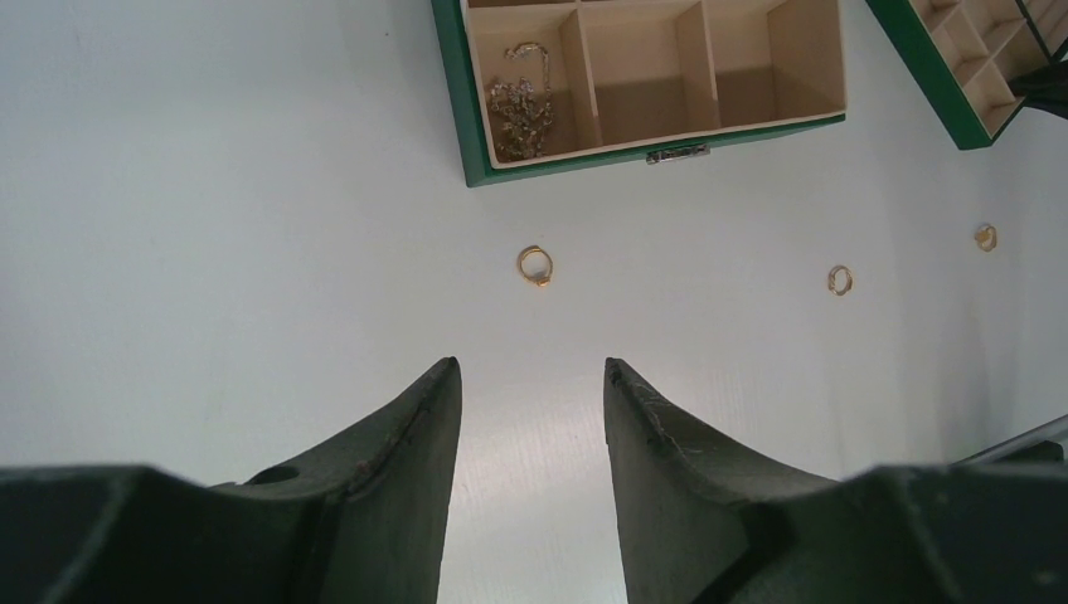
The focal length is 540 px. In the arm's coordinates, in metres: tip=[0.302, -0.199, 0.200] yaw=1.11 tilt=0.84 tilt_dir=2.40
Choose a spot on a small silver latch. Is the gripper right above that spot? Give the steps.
Small silver latch: pixel (665, 156)
Where the gripper would land: (444, 309)
Gap right in the image ≈ 0.125 m
Gap up in the image ≈ 0.090 m
Image right, in the arm's axes = (cos(yaw), sin(yaw)) = (cos(1.11), sin(1.11)) = (0.445, 0.896)
Image up, in the arm's axes = (-sin(yaw), cos(yaw)) = (-0.896, 0.445)
Move = gap right * image right + gap up * image up = 0.125 * (0.445, 0.896) + 0.090 * (-0.896, 0.445) = (-0.025, 0.152) m
Goal = tip + move = (0.302, -0.199) + (-0.025, 0.152) = (0.277, -0.047) m
Distance to move = sqrt((-0.025)^2 + 0.152^2) = 0.154 m
Lined up (within 0.02 m)? 0.154 >= 0.02, so no
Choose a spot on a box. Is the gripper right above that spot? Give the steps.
Box: pixel (684, 76)
Where the gripper would land: (444, 309)
Gap right in the image ≈ 0.157 m
Gap up in the image ≈ 0.148 m
Image right, in the arm's axes = (cos(yaw), sin(yaw)) = (cos(1.11), sin(1.11)) = (0.445, 0.896)
Image up, in the arm's axes = (-sin(yaw), cos(yaw)) = (-0.896, 0.445)
Move = gap right * image right + gap up * image up = 0.157 * (0.445, 0.896) + 0.148 * (-0.896, 0.445) = (-0.063, 0.207) m
Goal = tip + move = (0.302, -0.199) + (-0.063, 0.207) = (0.239, 0.008) m
Distance to move = sqrt((-0.063)^2 + 0.207^2) = 0.216 m
Lined up (within 0.02 m)? 0.216 >= 0.02, so no
